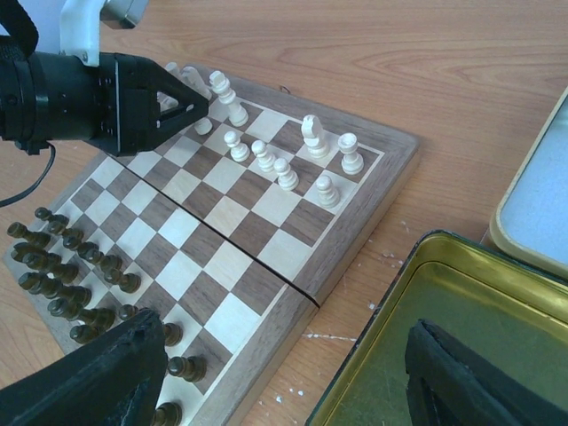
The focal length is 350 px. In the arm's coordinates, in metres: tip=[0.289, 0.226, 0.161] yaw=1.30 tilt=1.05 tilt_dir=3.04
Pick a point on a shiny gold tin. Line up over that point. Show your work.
Shiny gold tin: pixel (506, 310)
Where the gripper would land: (347, 372)
Error right in the picture ≈ 0.093 m
Error up in the picture ≈ 0.035 m
Picture right, in the arm's axes = (cos(yaw), sin(yaw)) = (cos(1.30), sin(1.30)) = (0.267, 0.964)
Picture up, in the arm's axes = (-sin(yaw), cos(yaw)) = (-0.964, 0.267)
Move = error right × picture right + error up × picture up = 0.093 × (0.267, 0.964) + 0.035 × (-0.964, 0.267) = (-0.009, 0.099) m
Goal = tip + move = (0.289, 0.226) + (-0.009, 0.099) = (0.280, 0.325) m
Length of the move = √((-0.009)² + 0.099²) = 0.099 m
Lined up before the move (within 0.02 m)? 0.099 ≥ 0.02, so no
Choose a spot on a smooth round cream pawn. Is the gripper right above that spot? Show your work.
Smooth round cream pawn: pixel (288, 181)
Where the gripper would land: (347, 372)
Error right in the picture ≈ -0.034 m
Error up in the picture ≈ 0.136 m
Picture right, in the arm's axes = (cos(yaw), sin(yaw)) = (cos(1.30), sin(1.30)) = (0.267, 0.964)
Picture up, in the arm's axes = (-sin(yaw), cos(yaw)) = (-0.964, 0.267)
Move = error right × picture right + error up × picture up = -0.034 × (0.267, 0.964) + 0.136 × (-0.964, 0.267) = (-0.140, 0.004) m
Goal = tip + move = (0.289, 0.226) + (-0.140, 0.004) = (0.149, 0.230) m
Length of the move = √((-0.140)² + 0.004²) = 0.140 m
Lined up (within 0.02 m)? 0.140 ≥ 0.02, so no
